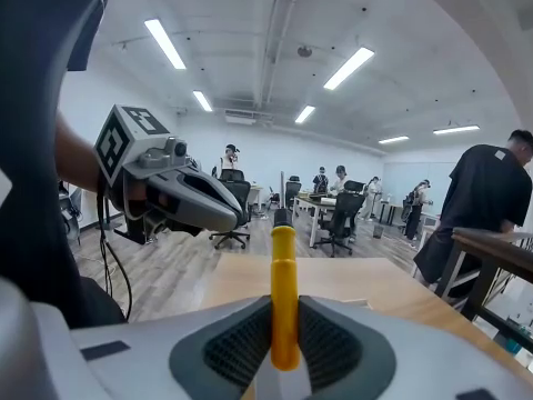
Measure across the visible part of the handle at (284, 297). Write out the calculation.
Real size ≈ 1.8 cm
Edges: (270, 298), (298, 297)
Size in pixels = √((298 − 270)² + (298 − 297)²) = 28 px
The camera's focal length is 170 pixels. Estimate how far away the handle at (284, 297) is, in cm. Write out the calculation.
Depth = focal length × real size ÷ size in pixels = 170 × 1.8 ÷ 28 = 10.9 cm
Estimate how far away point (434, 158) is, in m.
3.912
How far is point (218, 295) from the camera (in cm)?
42.9
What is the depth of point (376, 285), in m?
0.553
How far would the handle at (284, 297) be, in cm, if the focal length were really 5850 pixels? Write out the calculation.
Depth = focal length × real size ÷ size in pixels = 5850 × 1.8 ÷ 28 = 376.1 cm
